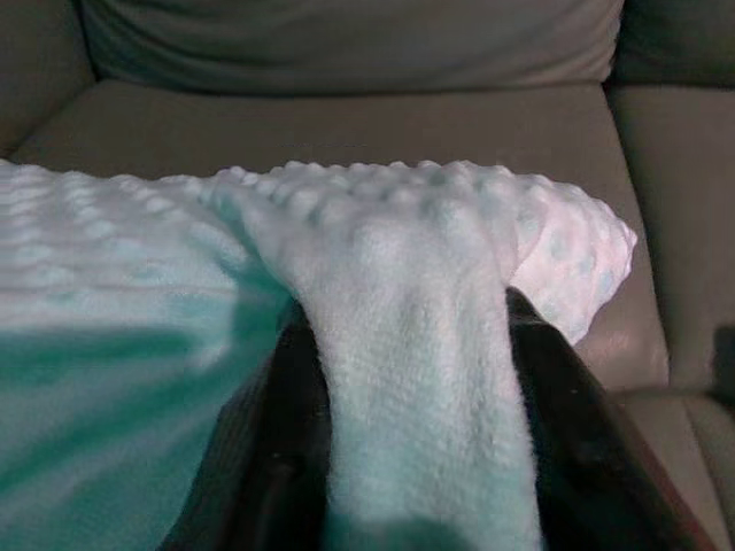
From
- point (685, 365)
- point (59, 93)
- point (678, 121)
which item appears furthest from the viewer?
point (59, 93)

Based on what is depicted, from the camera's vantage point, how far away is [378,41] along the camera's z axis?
1.278 ft

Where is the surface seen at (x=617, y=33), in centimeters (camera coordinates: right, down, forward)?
(21.5, -20.7, 41.0)

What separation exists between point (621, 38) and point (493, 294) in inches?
17.65

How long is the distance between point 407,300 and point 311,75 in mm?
387

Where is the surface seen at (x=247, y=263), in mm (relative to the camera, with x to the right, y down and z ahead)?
(-29, -2, 112)

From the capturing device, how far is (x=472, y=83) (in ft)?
1.35

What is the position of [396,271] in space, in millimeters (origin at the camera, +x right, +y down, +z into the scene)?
(4, 0, 73)

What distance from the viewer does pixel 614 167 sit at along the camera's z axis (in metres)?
0.36

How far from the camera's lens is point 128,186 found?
0.516 feet

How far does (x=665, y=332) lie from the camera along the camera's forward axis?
283 mm

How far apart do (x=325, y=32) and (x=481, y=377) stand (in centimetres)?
38.9

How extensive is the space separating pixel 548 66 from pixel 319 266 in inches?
16.12

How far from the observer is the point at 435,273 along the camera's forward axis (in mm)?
72

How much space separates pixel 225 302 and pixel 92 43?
47.7cm

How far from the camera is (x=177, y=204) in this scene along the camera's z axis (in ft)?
0.46

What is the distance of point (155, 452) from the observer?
0.09 m

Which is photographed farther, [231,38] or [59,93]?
[59,93]

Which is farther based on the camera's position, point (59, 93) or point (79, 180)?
point (59, 93)

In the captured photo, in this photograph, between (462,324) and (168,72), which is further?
(168,72)

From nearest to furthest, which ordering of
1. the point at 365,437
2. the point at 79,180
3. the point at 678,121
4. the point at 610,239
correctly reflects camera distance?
the point at 365,437, the point at 610,239, the point at 79,180, the point at 678,121

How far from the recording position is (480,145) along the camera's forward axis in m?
0.37
